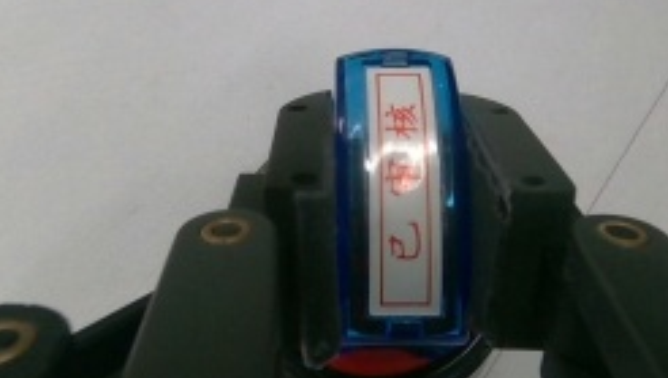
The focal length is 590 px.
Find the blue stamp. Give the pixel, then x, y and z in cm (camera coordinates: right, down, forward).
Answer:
(395,208), at (1.0, 0.3, 9.8)

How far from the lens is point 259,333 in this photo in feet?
0.202

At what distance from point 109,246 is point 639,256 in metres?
0.117

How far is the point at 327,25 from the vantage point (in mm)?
169

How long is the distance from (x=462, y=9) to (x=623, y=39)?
0.049 m

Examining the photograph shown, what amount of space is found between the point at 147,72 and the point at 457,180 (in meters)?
0.099

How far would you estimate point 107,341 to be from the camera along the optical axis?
0.074 metres

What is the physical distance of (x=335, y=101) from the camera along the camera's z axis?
0.108 meters

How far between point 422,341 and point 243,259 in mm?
41

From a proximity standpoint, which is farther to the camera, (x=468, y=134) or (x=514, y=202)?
(x=468, y=134)

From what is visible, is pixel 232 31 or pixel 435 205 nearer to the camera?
pixel 435 205

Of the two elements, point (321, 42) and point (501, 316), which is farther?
point (321, 42)

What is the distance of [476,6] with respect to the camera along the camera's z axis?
0.174 meters

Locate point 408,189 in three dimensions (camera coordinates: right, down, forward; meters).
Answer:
(0.013, 0.000, 0.098)

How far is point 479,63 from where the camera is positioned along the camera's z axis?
0.167 meters

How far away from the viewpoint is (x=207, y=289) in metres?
0.068

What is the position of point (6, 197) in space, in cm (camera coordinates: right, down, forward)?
(-8.1, 0.2, 14.6)

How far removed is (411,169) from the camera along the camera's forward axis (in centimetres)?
9.8
